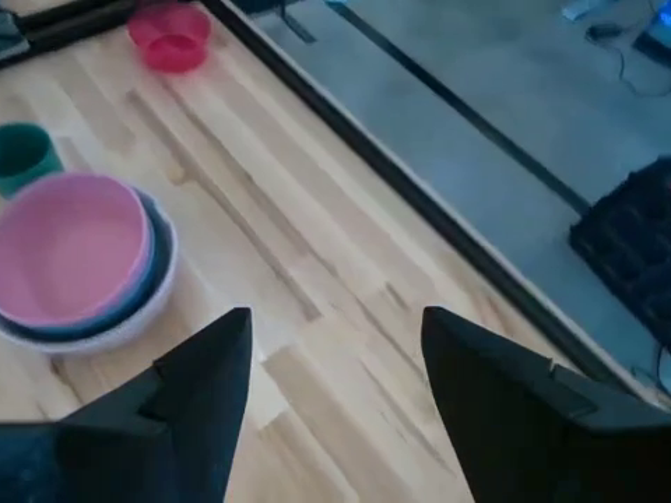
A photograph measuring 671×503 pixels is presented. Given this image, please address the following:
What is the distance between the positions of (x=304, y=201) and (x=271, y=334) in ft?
0.59

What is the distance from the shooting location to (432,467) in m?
0.45

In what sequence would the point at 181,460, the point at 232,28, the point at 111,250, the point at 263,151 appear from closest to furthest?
1. the point at 181,460
2. the point at 111,250
3. the point at 263,151
4. the point at 232,28

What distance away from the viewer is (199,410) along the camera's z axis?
0.207ft

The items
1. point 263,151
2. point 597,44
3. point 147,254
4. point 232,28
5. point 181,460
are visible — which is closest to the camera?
point 181,460

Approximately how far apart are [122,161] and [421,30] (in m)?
1.94

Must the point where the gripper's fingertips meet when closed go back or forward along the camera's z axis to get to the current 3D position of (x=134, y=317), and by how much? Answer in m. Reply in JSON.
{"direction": "forward", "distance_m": 0.277}

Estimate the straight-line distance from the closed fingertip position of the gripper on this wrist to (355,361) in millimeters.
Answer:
391

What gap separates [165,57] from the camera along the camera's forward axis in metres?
0.65

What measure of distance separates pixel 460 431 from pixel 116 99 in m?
0.68

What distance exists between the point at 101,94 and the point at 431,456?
2.056 feet

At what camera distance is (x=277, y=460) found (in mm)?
428

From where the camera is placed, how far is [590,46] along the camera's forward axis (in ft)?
7.32

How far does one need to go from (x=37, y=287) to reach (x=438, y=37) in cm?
214.0

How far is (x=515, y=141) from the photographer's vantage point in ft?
6.11

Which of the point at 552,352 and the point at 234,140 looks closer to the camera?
the point at 552,352

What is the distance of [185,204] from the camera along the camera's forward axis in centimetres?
55.0

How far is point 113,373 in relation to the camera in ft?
1.45

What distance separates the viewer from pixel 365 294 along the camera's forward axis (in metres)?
0.53

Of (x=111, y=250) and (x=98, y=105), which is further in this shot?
(x=98, y=105)

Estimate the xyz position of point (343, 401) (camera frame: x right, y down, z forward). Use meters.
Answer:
(0.007, 0.153, 0.465)

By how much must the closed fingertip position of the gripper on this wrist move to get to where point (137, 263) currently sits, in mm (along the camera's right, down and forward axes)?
(-171, -8, 266)

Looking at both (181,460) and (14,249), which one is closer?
(181,460)

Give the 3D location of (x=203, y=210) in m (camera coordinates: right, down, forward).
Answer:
(-0.164, -0.051, 0.550)

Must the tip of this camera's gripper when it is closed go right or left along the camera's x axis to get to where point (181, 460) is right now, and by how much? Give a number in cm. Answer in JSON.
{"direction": "left", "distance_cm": 2.1}

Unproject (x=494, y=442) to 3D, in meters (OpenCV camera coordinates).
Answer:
(0.026, 0.032, 0.078)

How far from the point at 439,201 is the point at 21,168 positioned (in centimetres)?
49.5
